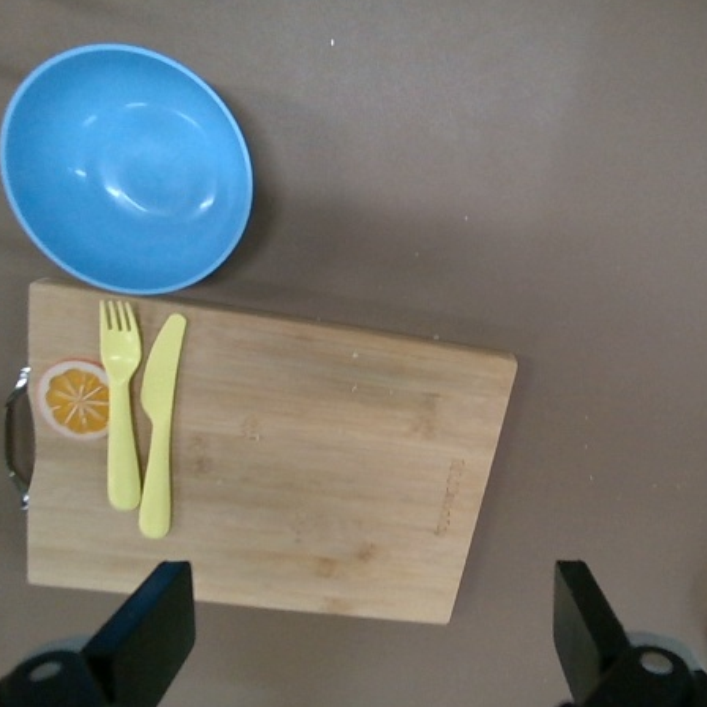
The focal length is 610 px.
<question>Sideways distance, fingertips to the cutting board at (333, 447) in centimetres?</question>
<answer>Roughly 4.8 centimetres left.</answer>
<question>Question for the scene: gripper goes 12 centimetres ahead in its facing direction — is the cutting board at (333, 447) still beyond it?</question>
<answer>yep</answer>
<question>Robot self-check: advance 40 centimetres in gripper direction; still short of the orange at (73, 400)?</question>
<answer>nope</answer>
<question>how far left-right is the orange at (73, 400) relative to the hand
Report lengths in centimetres.</question>
<answer>Just about 22.0 centimetres left.</answer>
